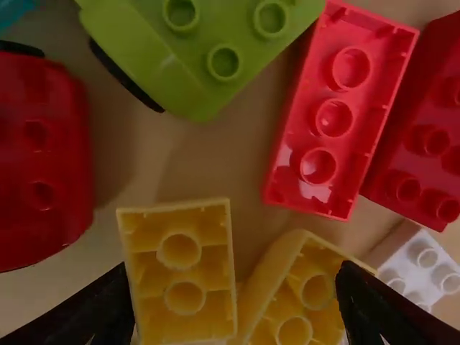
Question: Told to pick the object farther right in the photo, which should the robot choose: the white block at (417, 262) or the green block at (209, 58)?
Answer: The white block

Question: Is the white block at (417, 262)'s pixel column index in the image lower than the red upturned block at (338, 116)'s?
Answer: No

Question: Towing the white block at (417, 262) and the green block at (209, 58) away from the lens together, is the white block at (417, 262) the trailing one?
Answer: No

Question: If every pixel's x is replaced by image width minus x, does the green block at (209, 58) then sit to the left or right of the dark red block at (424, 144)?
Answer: Right

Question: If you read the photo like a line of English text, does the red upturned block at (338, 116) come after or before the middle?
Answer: After

